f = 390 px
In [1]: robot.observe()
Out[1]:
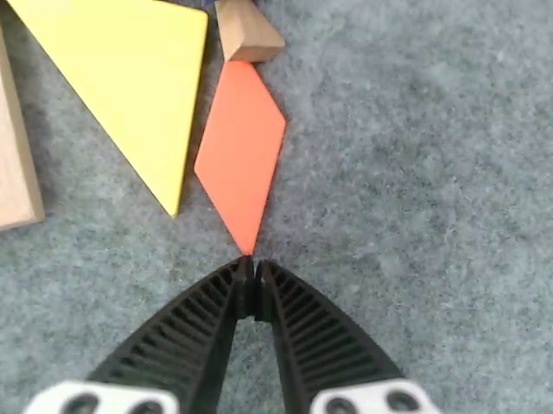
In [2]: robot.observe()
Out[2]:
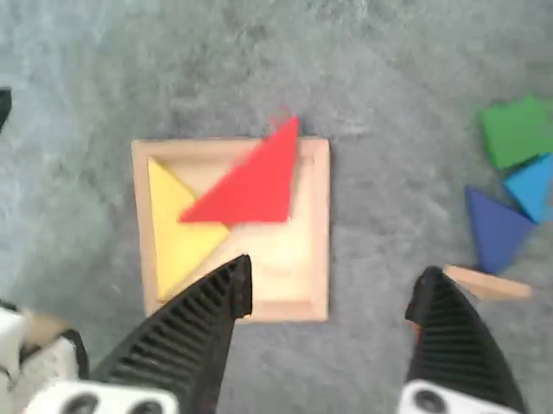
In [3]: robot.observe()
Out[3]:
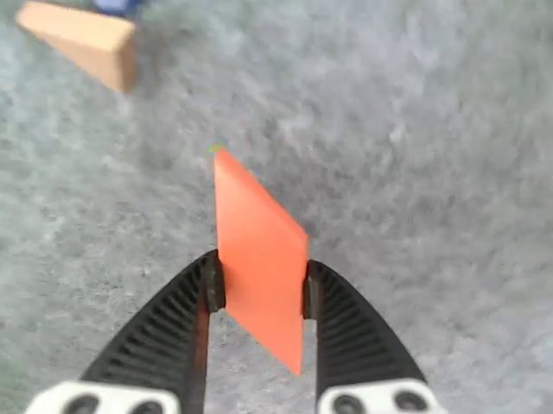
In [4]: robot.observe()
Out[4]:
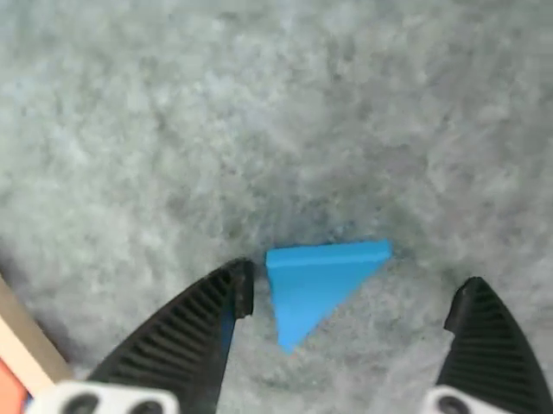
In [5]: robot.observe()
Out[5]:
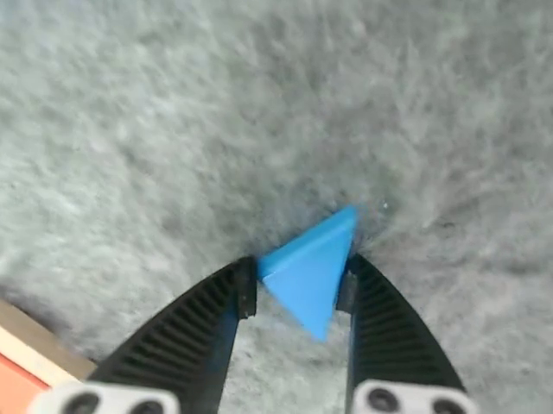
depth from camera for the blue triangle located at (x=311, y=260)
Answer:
10.6 centimetres
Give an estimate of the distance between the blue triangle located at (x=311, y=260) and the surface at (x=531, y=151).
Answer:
6.3 centimetres
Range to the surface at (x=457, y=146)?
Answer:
10.0 centimetres
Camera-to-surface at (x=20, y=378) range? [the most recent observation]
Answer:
13.1 centimetres
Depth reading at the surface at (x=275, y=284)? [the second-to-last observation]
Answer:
11.1 centimetres
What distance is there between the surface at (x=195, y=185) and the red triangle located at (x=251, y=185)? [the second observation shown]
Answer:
3.7 centimetres
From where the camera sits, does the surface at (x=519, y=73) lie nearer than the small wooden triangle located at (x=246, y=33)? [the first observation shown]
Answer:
nope
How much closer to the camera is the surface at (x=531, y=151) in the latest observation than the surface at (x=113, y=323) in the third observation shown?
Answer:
5.9 centimetres
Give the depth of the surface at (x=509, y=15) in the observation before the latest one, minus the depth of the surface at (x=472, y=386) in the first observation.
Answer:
-6.0 centimetres
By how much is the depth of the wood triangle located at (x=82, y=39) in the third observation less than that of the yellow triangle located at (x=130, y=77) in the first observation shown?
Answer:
2.9 centimetres
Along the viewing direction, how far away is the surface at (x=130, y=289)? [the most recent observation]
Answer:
12.4 centimetres
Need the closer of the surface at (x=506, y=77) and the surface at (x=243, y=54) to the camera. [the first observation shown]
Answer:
the surface at (x=243, y=54)
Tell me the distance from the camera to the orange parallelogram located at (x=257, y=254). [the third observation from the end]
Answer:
11.8 centimetres
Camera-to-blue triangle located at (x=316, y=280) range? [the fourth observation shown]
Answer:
11.0 centimetres
